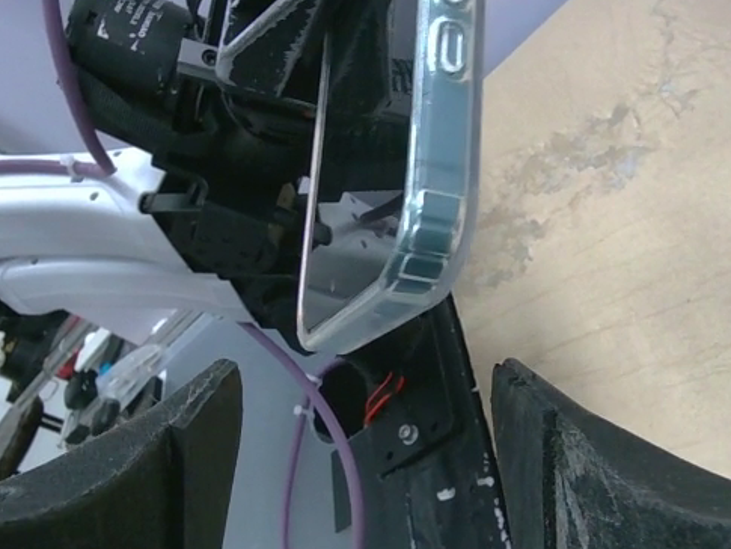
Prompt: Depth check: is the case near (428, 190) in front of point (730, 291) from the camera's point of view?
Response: Yes

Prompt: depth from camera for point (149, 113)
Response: 29.5 cm

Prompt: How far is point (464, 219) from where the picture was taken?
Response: 9.1 cm

